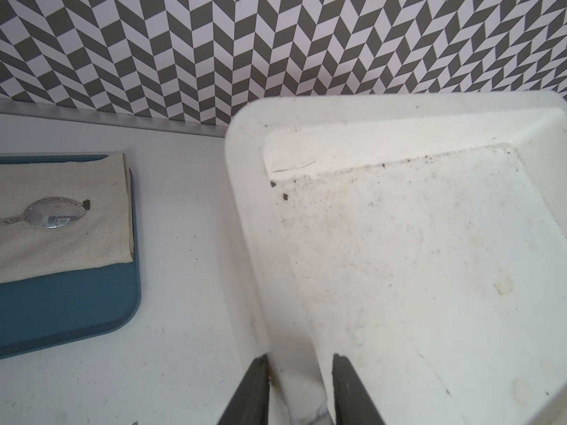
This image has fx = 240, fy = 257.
Input: Identify whichever of pixel 343,125 and the pink-handled spoon near 52,217 lies farther from the camera. Answer in a sentence.
Output: Between pixel 343,125 and the pink-handled spoon near 52,217, the one lying at greater depth is the pink-handled spoon near 52,217.
Input: I need to know if pixel 294,21 is closer than 0.6 m to the camera.
Output: Yes.
Input: Let me know the depth of pixel 203,410. Answer in a sentence.
Output: Measured from the camera, pixel 203,410 is 0.276 m away.
